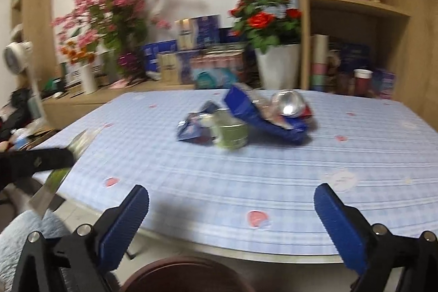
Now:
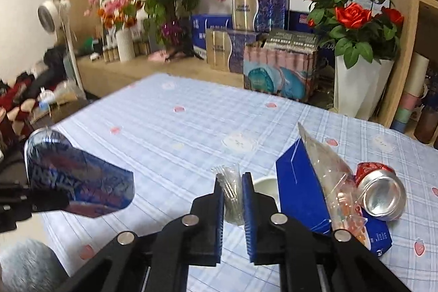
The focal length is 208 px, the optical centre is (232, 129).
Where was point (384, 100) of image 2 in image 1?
[300, 74]
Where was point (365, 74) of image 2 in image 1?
[280, 58]
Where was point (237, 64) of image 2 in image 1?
[187, 76]
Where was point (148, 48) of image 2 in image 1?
[108, 80]
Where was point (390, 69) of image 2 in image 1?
[298, 50]
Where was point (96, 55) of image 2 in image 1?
[60, 93]
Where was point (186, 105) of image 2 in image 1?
[157, 103]
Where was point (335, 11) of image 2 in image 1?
[249, 20]
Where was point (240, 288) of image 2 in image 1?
[220, 167]
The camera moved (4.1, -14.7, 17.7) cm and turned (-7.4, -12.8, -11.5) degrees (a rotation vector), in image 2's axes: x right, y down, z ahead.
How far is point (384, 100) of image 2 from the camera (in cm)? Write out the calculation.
Same point in image 1: (300, 74)
Lens distortion: too large to triangulate
Estimated depth ≈ 45.4 cm
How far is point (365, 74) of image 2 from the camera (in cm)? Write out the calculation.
Same point in image 1: (280, 58)
Lens distortion: too large to triangulate
Estimated depth ≈ 41.2 cm
